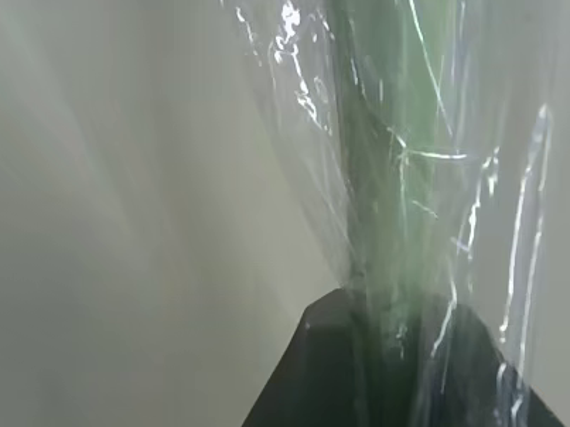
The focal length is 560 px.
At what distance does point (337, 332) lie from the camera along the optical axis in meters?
0.07

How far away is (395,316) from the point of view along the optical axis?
74 mm

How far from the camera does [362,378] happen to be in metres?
0.06

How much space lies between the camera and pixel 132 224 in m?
0.16

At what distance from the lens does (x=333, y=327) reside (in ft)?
0.24

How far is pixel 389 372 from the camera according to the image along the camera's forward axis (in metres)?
0.07
